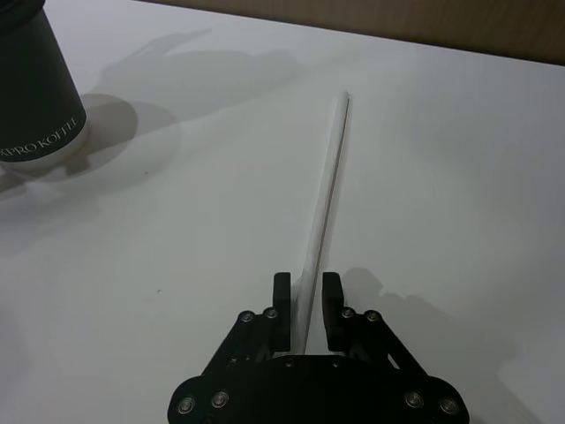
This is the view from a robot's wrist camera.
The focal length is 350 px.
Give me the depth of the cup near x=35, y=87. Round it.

19 centimetres

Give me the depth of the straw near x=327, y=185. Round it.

22 centimetres

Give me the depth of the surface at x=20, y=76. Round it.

18 centimetres

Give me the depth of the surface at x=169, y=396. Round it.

15 centimetres

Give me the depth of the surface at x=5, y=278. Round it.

18 centimetres

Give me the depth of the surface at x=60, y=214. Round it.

21 centimetres

